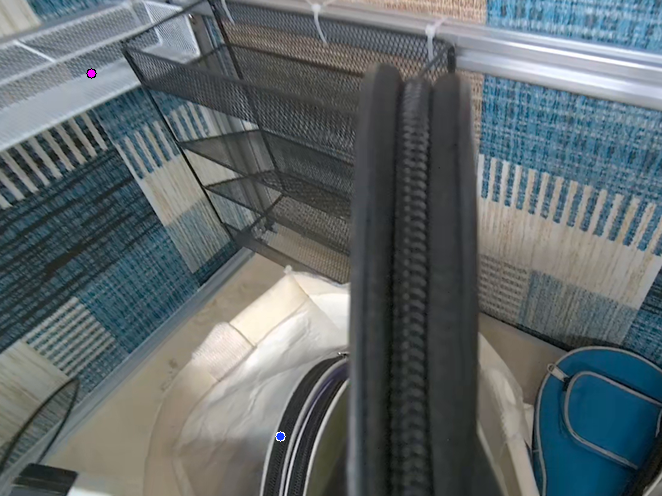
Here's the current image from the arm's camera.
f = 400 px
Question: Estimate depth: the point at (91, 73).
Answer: Approximately 48.5 cm

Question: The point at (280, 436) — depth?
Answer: Approximately 34.5 cm

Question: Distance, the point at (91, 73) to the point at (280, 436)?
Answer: Approximately 40.8 cm

